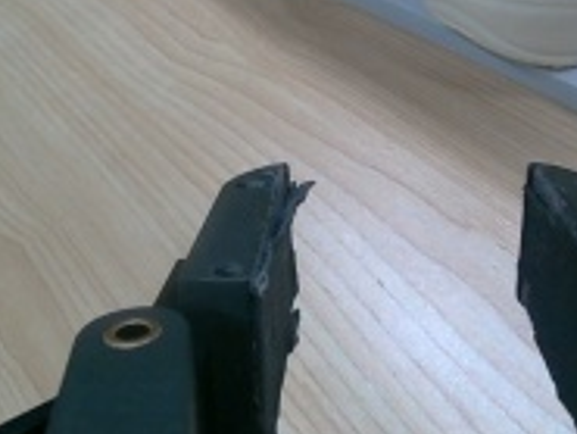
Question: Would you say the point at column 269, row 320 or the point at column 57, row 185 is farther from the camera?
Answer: the point at column 57, row 185

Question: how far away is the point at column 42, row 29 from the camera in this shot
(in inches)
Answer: 14.2 in

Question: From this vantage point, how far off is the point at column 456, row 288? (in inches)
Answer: 8.2 in

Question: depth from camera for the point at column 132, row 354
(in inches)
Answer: 2.7 in

